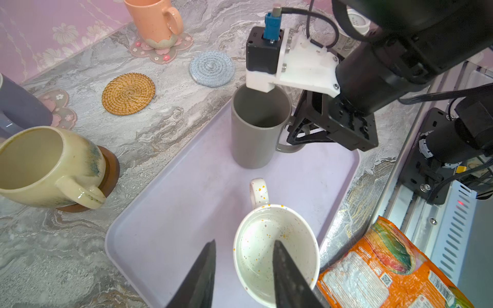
[INFO] the brown wooden coaster at (112, 171) lateral side vs the fingertips: left
[INFO] shift to point the jaws at the rattan coaster at (129, 92): left 24.8 centimetres; up 2.6 centimetres
[INFO] left or right from the jaws to the tray at (190, 208): left
[INFO] the grey-blue coaster at (211, 66) distance from lens: 40.7 centimetres
